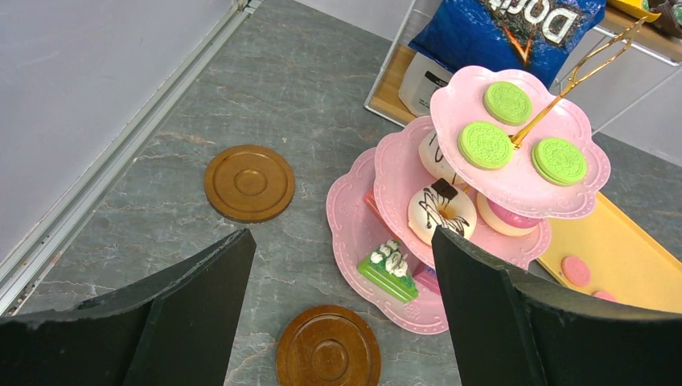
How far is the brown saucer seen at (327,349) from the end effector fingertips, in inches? 10.1 inches.
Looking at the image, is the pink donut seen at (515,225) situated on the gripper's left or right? Right, judging by the image.
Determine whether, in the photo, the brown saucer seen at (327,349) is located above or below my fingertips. The brown saucer seen at (327,349) appears below the fingertips in the photo.
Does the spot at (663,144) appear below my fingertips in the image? No.
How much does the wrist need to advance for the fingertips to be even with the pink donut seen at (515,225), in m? About 0.117 meters, forward only.
